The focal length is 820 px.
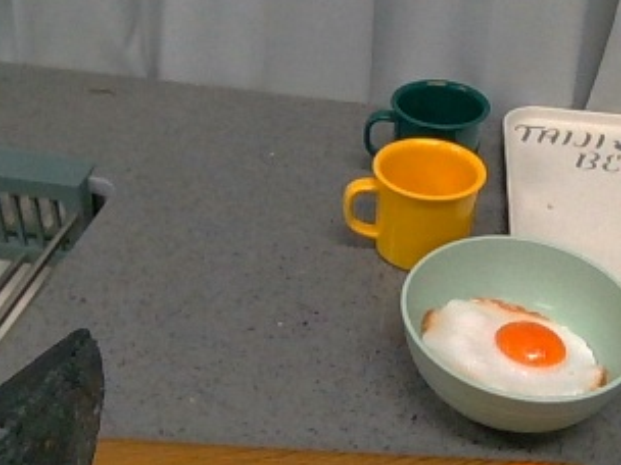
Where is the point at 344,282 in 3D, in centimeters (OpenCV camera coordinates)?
(2.3, 3.3, 54.7)

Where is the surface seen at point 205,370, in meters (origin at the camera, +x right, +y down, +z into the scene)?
(-0.060, 0.079, 0.477)

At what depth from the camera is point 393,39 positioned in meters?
0.73

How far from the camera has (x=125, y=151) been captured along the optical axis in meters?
0.69

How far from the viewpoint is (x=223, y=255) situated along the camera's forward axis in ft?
1.87

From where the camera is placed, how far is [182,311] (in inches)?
20.45

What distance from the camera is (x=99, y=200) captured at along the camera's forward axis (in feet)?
2.16

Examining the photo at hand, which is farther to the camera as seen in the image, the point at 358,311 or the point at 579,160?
the point at 579,160

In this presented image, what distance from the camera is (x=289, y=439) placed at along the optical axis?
1.431ft

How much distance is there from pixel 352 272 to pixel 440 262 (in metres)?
0.09

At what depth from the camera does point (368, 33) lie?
723 millimetres

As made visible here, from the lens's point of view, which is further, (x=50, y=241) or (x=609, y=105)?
(x=609, y=105)

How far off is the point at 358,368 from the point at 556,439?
0.387 ft

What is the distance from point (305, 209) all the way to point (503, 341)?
210mm

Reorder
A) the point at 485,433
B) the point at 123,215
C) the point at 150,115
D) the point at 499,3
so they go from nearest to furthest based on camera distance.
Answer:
the point at 485,433
the point at 123,215
the point at 499,3
the point at 150,115

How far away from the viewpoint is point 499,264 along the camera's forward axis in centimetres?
49.6

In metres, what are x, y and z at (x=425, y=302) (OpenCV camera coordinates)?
(0.068, 0.041, 0.477)

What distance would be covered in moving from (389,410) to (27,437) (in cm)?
38.6

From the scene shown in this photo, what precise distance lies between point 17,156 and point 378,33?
326 millimetres

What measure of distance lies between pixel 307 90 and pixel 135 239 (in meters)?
0.26

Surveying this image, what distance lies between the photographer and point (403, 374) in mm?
477

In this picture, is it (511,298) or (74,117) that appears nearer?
(511,298)

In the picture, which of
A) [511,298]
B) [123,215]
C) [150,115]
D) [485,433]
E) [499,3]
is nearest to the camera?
[485,433]
